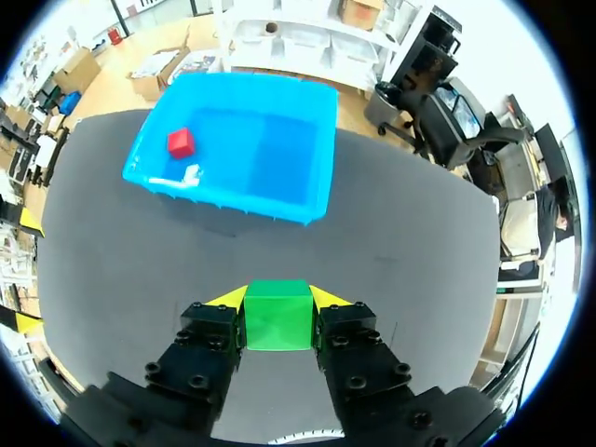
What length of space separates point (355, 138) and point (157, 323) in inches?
15.17

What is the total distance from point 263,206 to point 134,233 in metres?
0.20

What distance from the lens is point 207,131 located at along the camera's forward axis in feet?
0.82

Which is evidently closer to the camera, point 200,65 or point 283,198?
point 283,198

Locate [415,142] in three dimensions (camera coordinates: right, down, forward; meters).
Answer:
(0.824, -0.485, 0.997)

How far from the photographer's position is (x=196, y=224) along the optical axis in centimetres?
22.4

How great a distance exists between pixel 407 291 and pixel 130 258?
0.39m

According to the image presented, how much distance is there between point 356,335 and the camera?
68 millimetres

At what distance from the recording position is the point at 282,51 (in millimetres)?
951

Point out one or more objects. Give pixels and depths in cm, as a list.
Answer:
- tabletop [419, 270]: 23.1 cm
- green cube [276, 321]: 8.7 cm

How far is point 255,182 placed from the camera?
23.8 centimetres

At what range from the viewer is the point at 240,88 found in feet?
0.72

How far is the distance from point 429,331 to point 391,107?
46.81 inches

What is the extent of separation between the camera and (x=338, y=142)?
263 millimetres

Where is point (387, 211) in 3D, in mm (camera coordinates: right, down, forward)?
(138, -8, 246)

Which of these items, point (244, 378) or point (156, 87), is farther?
point (156, 87)

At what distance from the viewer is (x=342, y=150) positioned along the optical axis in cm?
26.0

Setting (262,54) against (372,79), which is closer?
(262,54)
